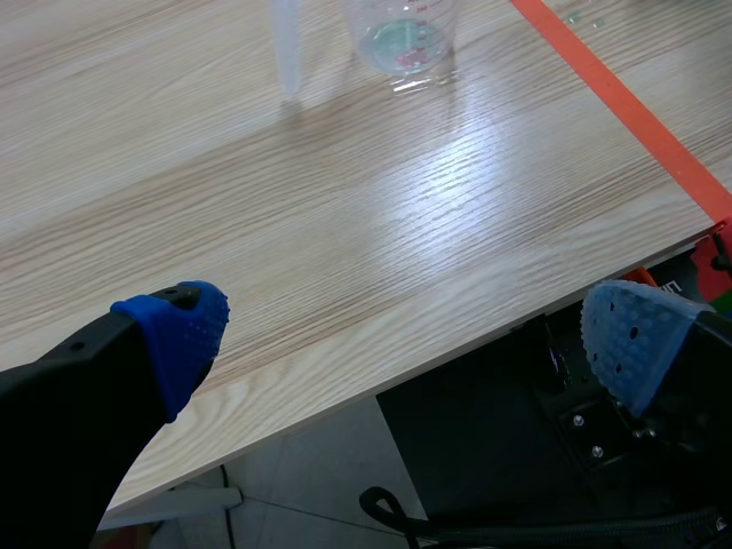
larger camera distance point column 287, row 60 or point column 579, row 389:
point column 579, row 389
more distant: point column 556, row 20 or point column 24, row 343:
point column 556, row 20
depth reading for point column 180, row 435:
25 centimetres
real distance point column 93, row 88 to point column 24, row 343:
21 centimetres
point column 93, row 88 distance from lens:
36 centimetres
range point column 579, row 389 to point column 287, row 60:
38 centimetres
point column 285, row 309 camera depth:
27 centimetres
